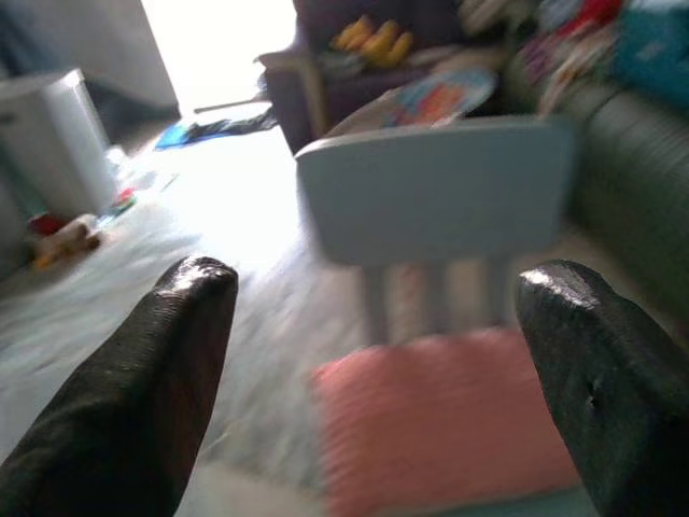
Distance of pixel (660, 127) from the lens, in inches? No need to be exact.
37
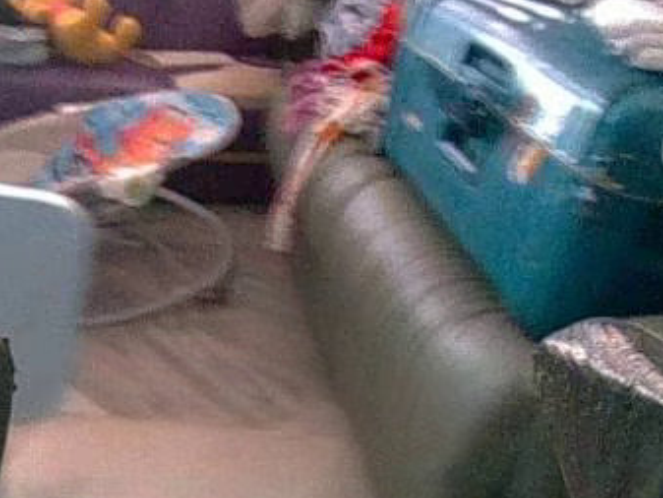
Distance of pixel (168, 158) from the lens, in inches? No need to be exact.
61
